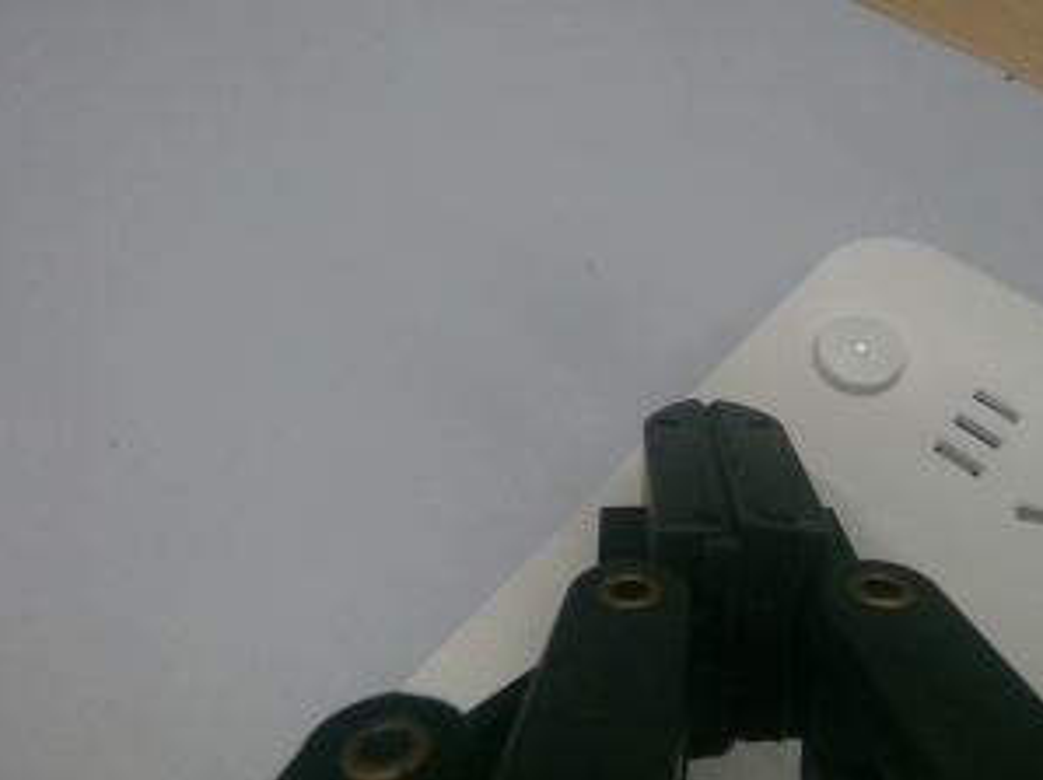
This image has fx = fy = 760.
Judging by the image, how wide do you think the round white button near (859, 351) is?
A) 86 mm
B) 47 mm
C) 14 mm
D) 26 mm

C) 14 mm

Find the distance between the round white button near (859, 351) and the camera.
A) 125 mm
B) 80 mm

A) 125 mm

